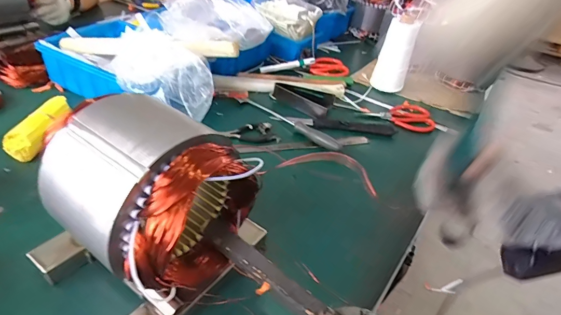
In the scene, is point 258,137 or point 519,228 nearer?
point 519,228

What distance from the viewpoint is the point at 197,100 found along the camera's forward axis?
60.7 cm

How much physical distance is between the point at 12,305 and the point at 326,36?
3.232 feet

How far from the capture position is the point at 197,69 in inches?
24.43

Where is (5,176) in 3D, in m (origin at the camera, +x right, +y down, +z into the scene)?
(-0.387, 0.027, 0.494)

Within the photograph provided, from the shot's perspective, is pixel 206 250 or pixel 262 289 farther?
pixel 206 250

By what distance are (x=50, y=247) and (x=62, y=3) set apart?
701 mm

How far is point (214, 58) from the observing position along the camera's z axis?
2.213ft

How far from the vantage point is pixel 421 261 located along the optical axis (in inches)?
48.46

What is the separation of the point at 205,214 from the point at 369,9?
894 mm

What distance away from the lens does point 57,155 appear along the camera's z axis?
1.015 ft

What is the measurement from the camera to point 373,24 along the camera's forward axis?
1.070m

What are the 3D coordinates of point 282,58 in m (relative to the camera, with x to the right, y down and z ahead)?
(0.005, -0.247, 0.875)

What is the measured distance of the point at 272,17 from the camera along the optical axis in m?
0.860

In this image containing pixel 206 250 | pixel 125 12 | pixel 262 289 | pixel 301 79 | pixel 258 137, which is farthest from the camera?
pixel 125 12

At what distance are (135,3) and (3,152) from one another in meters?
0.730

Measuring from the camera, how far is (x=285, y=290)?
33.0cm

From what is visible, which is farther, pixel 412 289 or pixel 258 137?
pixel 412 289

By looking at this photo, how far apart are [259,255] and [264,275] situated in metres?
0.020

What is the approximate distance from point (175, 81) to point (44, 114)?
0.206 m

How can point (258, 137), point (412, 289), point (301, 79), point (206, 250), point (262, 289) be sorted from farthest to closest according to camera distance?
point (412, 289) → point (301, 79) → point (258, 137) → point (206, 250) → point (262, 289)

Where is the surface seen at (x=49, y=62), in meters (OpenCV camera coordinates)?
(-0.431, -0.177, 0.656)

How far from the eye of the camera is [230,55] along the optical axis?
0.663 metres
